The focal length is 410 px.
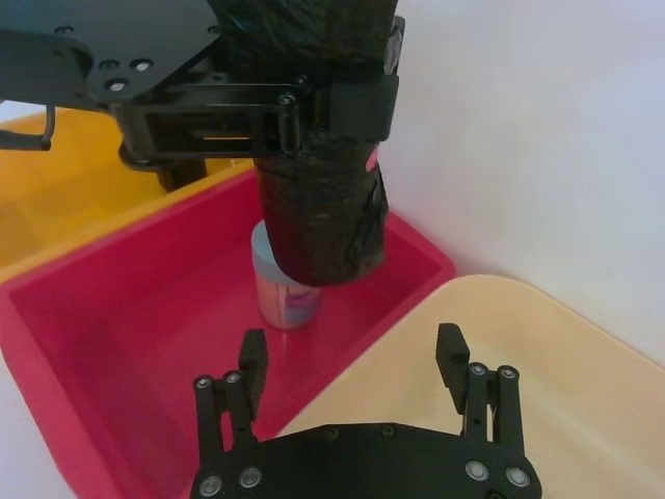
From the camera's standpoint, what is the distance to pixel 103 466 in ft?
0.591

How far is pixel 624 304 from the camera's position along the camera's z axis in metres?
0.227

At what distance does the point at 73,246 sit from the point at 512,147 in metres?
0.277

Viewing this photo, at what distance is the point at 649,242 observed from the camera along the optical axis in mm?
203

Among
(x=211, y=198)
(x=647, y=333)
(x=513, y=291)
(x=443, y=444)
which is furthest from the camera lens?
(x=211, y=198)

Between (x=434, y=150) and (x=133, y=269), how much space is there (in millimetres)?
229

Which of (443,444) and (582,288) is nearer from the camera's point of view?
(443,444)

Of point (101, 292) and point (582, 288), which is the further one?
point (101, 292)

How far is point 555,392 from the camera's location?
0.905 feet

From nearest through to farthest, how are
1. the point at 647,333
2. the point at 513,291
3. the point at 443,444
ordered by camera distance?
the point at 443,444 < the point at 647,333 < the point at 513,291

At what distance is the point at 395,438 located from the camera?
10.6 centimetres

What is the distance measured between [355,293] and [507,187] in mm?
141

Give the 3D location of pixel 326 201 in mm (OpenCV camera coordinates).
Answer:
(-3, -18, 150)

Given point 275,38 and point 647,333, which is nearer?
point 275,38

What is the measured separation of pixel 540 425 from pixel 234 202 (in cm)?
27.3

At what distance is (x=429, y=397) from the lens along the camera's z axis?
0.279 m

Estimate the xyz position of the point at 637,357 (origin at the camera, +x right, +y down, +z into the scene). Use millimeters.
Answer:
(170, 60, 227)

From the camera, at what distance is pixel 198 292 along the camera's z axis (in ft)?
1.049

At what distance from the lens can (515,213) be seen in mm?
254

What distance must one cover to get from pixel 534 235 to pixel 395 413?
146 mm

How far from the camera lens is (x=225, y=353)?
29.1cm

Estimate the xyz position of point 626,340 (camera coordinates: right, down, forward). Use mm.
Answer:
(169, 53, 234)
